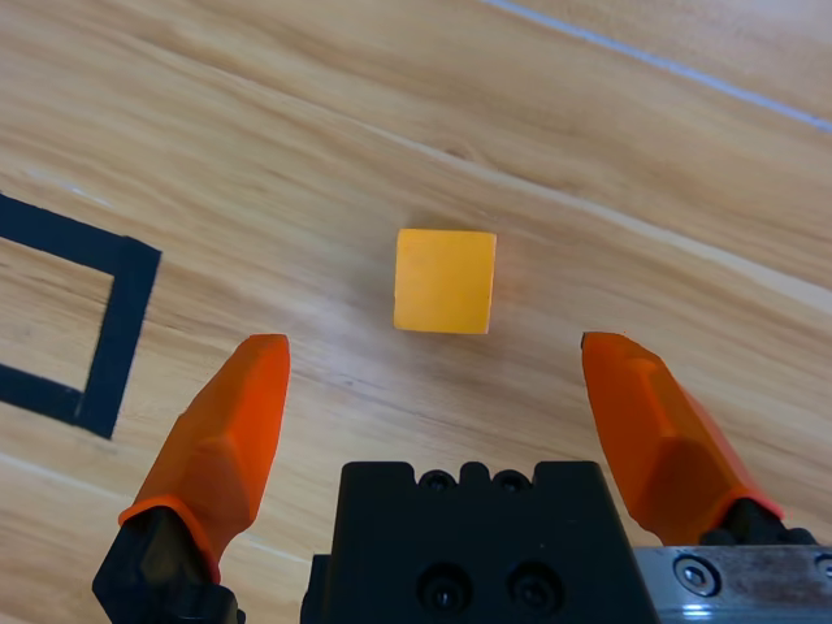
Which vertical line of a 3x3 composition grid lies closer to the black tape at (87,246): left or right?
left

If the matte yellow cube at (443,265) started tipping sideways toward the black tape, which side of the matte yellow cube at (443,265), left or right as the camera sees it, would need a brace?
left

